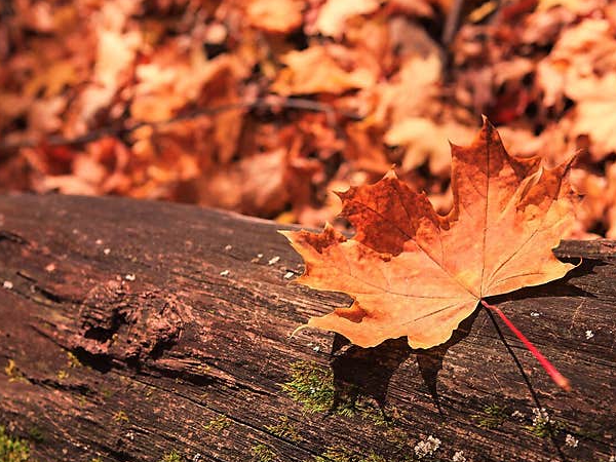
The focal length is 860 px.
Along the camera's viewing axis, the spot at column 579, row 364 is 13.8 inches out.
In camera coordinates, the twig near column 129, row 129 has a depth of 27.3 inches.
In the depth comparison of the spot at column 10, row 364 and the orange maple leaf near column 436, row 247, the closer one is the orange maple leaf near column 436, row 247.
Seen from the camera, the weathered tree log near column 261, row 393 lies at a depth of 14.9 inches.
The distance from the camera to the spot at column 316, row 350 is 14.7 inches.
